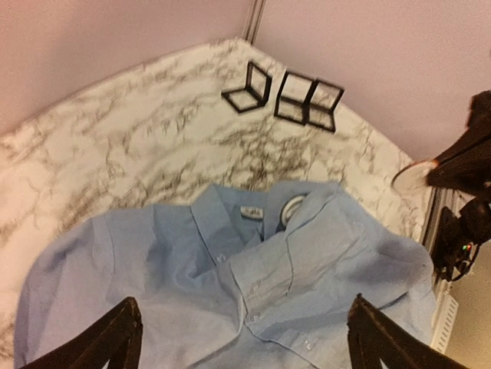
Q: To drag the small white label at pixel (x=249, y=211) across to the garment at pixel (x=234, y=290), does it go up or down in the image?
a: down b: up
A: a
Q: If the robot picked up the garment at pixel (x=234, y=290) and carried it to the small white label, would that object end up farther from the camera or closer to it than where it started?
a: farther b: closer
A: a
